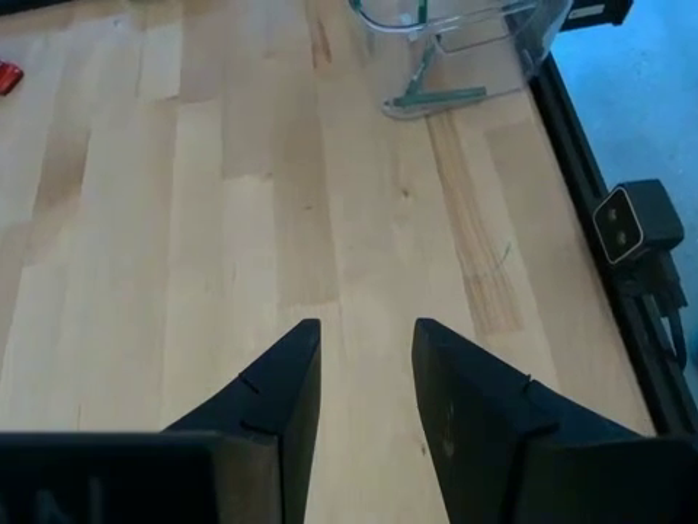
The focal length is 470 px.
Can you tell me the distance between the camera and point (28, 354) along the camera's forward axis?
1.217 feet

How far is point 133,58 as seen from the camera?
1.662 feet

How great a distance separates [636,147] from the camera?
55.39 inches

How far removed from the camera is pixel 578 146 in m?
0.399

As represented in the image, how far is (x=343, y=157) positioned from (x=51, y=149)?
11.96 inches

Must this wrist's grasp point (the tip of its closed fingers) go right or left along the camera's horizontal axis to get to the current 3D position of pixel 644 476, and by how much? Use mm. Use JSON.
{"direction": "right", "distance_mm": 20}

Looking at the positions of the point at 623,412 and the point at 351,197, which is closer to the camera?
the point at 623,412

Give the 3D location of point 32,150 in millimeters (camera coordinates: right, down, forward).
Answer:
(-326, -115, 466)

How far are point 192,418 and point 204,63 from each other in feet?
1.657

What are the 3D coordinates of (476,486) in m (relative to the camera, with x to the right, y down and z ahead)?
(0.020, 0.035, 0.074)

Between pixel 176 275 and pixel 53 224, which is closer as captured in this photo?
pixel 176 275

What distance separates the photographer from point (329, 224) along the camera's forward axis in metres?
0.393

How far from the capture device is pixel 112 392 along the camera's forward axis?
35.1 cm

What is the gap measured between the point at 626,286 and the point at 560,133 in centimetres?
14.3

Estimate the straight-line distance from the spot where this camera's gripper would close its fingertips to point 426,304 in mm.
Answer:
253

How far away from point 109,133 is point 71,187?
0.068m

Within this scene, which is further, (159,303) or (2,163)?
(2,163)

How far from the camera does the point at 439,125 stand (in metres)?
0.425

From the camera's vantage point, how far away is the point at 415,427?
0.321 metres

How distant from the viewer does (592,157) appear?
392 millimetres

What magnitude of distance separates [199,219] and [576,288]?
1.011 ft

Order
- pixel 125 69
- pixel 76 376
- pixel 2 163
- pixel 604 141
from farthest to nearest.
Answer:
pixel 604 141 → pixel 125 69 → pixel 2 163 → pixel 76 376

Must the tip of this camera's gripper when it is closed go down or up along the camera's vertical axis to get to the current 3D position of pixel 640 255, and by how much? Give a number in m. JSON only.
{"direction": "up", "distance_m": 0.024}

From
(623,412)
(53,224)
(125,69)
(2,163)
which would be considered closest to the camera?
(623,412)

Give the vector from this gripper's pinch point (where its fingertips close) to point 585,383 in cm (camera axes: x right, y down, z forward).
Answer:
(15.4, 6.2, 21.3)

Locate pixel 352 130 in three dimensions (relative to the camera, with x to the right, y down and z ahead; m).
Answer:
(0.003, -0.120, 0.433)

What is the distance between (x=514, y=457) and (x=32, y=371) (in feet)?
1.365
